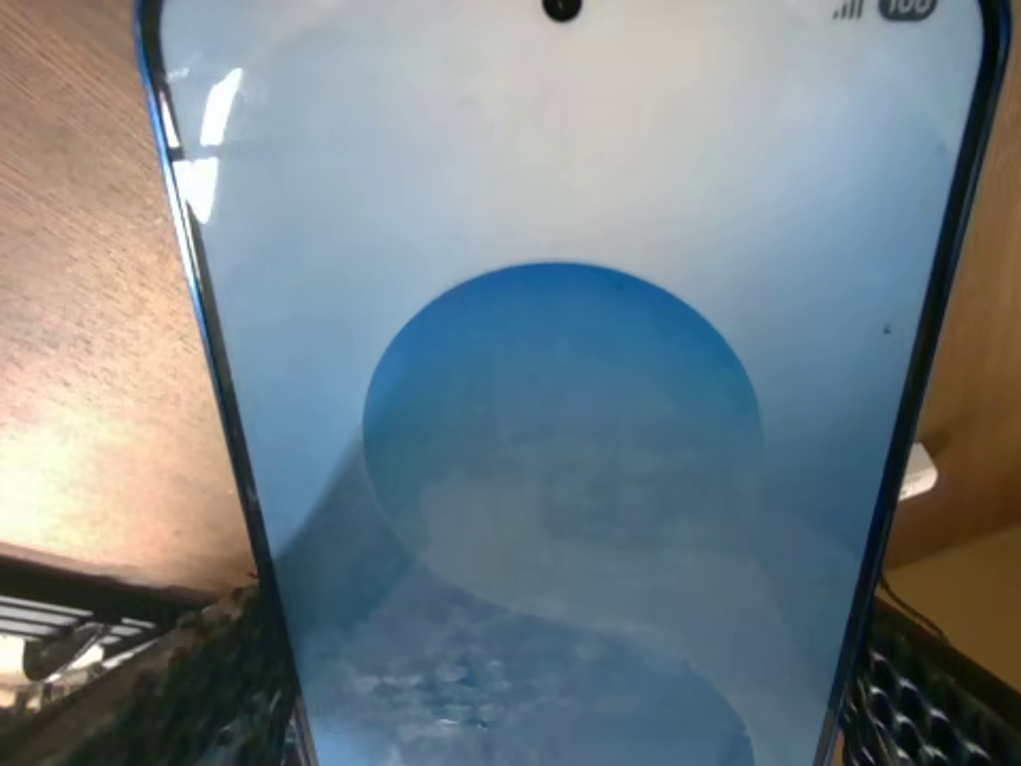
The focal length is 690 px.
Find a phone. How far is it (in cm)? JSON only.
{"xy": [568, 222], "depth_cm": 6.6}
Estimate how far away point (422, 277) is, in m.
0.069
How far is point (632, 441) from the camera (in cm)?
7.6
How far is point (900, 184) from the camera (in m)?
0.063
